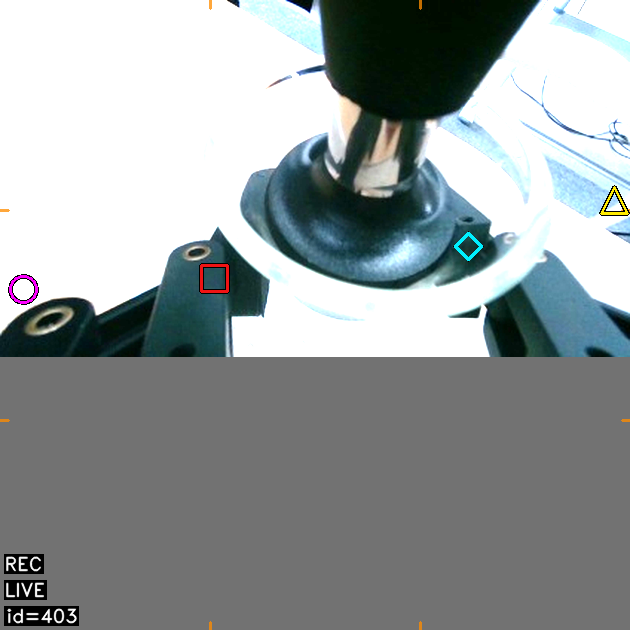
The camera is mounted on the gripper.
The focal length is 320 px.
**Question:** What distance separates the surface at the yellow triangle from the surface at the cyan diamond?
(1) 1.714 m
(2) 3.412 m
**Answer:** 1

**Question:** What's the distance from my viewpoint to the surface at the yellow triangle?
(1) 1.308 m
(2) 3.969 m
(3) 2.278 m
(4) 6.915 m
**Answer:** 1

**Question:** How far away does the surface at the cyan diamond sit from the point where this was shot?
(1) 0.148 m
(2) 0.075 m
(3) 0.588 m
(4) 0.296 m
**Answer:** 2

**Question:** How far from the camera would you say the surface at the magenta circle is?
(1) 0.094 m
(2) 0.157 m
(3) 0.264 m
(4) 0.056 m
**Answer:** 2

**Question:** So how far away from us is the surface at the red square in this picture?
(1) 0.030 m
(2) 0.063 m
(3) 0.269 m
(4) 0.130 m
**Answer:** 2

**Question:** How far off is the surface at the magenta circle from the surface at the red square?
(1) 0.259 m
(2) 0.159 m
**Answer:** 2

